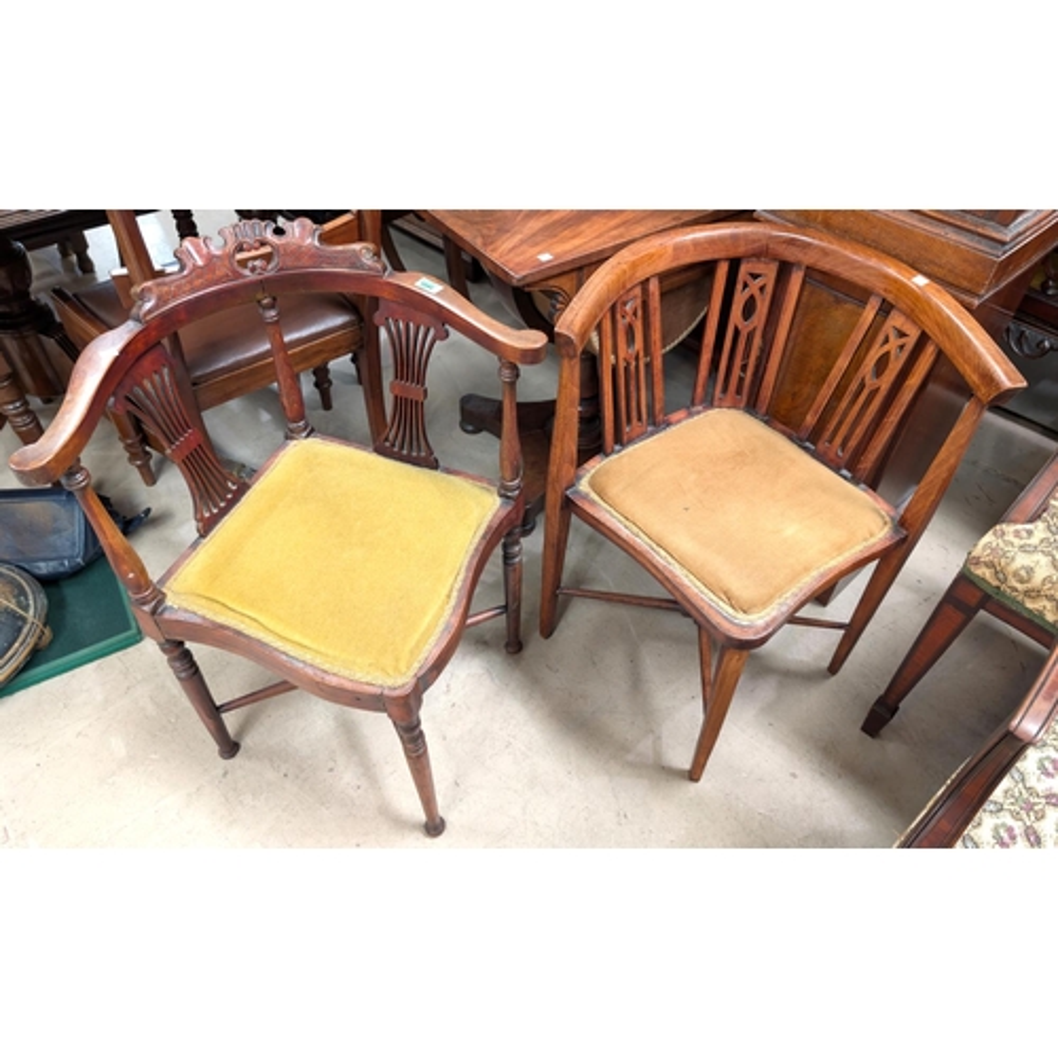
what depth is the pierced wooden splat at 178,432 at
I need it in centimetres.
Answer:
Looks like 139 cm.
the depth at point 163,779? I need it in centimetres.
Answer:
It's roughly 166 cm from the lens.
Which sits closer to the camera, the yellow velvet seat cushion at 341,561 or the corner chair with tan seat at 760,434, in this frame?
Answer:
The closer one is the yellow velvet seat cushion.
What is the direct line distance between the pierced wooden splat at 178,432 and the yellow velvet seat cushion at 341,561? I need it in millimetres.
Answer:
approx 305 mm
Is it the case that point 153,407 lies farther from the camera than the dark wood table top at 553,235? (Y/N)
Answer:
N.
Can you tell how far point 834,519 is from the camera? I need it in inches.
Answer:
Approximately 58 in.
